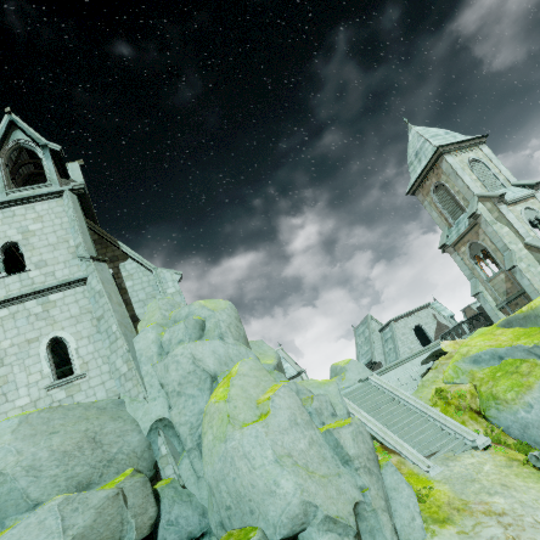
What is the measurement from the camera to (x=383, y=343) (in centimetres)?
4745

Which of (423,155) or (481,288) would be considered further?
(423,155)

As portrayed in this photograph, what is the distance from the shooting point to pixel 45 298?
1730 cm

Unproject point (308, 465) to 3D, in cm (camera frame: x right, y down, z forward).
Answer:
(105, 524, 1031)

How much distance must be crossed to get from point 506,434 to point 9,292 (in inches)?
887

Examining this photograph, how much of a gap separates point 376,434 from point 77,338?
44.9ft

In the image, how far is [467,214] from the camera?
94.6 ft

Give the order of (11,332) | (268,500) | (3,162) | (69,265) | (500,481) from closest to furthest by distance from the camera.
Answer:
(268,500), (500,481), (11,332), (69,265), (3,162)

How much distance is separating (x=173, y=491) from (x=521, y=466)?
12602 mm

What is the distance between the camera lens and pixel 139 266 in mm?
22179

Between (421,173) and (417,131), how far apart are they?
4.18 metres

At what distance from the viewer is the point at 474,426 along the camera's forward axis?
57.0 feet

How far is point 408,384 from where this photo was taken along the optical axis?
2181cm

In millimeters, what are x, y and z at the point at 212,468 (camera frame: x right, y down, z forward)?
(-1536, 5418, 10628)

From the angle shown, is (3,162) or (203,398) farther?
(3,162)

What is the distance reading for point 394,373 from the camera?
22.4m

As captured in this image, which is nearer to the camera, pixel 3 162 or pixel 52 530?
pixel 52 530

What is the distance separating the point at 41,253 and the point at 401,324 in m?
38.8

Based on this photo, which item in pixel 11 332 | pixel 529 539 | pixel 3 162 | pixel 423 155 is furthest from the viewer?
pixel 423 155

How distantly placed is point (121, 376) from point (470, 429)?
579 inches

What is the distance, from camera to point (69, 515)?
32.8 feet

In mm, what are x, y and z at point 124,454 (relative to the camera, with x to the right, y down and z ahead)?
(-4763, 6117, 13140)

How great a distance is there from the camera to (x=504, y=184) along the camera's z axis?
30.2 metres
